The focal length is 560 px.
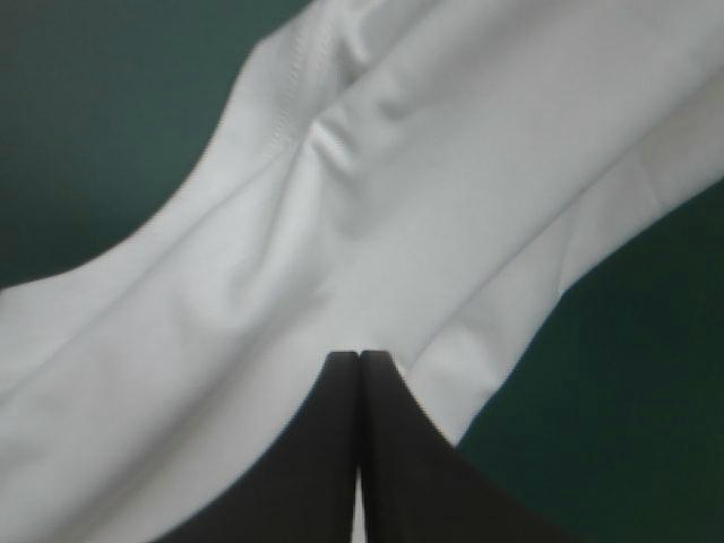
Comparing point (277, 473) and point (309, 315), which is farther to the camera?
point (309, 315)

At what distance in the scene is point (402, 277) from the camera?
0.20m

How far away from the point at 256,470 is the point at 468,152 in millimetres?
162

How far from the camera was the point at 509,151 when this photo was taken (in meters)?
0.21

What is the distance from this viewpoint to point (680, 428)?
258 millimetres

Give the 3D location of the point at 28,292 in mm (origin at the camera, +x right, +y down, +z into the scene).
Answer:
(-99, 15, 170)

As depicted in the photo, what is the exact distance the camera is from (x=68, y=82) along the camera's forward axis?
17.2 cm

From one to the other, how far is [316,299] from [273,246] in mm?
25

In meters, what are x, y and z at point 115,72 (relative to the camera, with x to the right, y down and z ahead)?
(-0.075, -0.053, 0.176)

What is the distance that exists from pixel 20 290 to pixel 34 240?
0.61 inches

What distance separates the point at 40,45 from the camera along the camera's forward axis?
6.64 inches

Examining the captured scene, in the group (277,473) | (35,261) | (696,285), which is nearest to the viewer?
(277,473)

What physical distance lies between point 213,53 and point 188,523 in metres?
0.16

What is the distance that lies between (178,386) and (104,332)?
2.9 centimetres

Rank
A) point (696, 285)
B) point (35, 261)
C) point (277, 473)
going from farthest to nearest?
point (696, 285) > point (35, 261) > point (277, 473)

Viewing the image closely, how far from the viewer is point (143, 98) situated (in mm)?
179

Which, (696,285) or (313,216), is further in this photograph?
(696,285)

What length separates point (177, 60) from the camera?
0.598ft

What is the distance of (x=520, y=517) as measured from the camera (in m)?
0.06

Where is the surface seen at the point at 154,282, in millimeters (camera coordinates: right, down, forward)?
(-66, 13, 182)

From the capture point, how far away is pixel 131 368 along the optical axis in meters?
0.18

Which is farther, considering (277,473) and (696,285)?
(696,285)

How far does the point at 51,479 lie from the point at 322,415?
12.5 cm
